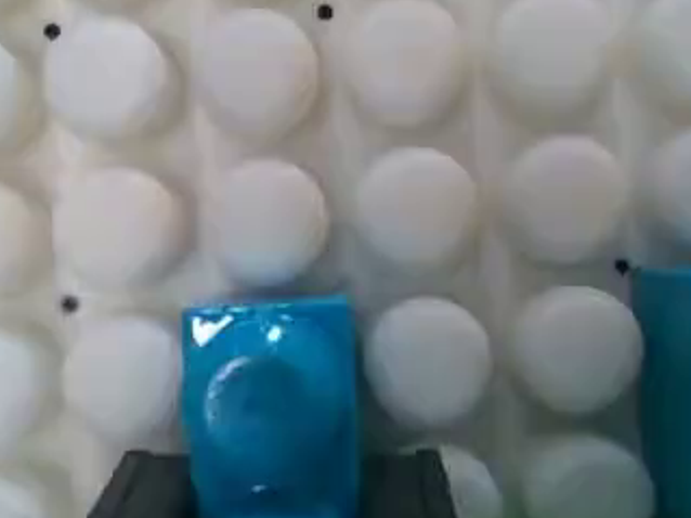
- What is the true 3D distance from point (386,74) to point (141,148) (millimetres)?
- approximately 54 millimetres
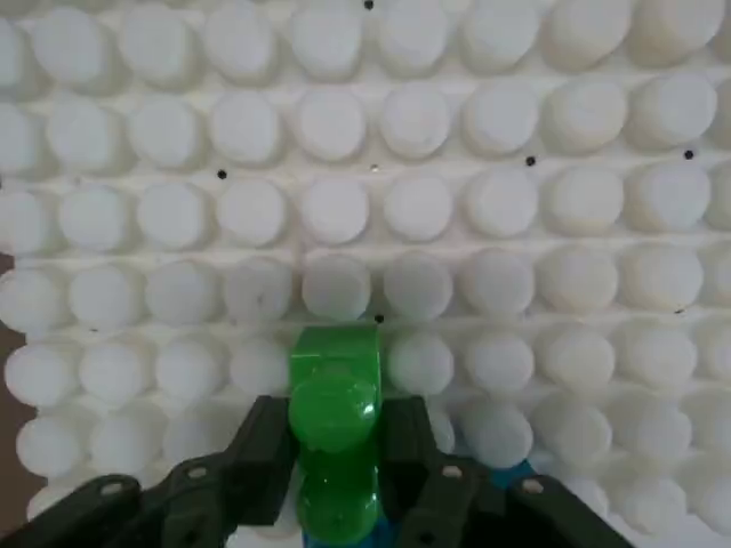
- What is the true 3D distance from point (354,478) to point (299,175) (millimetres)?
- approximately 109 millimetres
